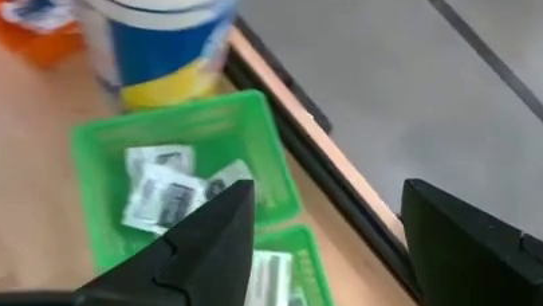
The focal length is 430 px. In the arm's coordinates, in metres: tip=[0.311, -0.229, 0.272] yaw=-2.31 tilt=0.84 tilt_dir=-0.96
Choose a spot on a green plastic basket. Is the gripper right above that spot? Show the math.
Green plastic basket: at (224, 125)
Going straight down, the gripper lands at: (225, 286)
Offset right in the image: about -0.012 m
Offset up in the image: about 0.135 m
Image right, in the arm's axes = (cos(yaw), sin(yaw)) = (cos(-2.31), sin(-2.31)) = (-0.674, -0.739)
Image up, in the arm's axes = (-sin(yaw), cos(yaw)) = (0.739, -0.674)
Move = offset right * image right + offset up * image up = -0.012 * (-0.674, -0.739) + 0.135 * (0.739, -0.674) = (0.108, -0.082) m
Goal = tip + move = (0.311, -0.229) + (0.108, -0.082) = (0.419, -0.311) m
Length of the move = sqrt(0.108^2 + (-0.082)^2) = 0.136 m
Lined up (within 0.02 m)? 0.136 >= 0.02, so no
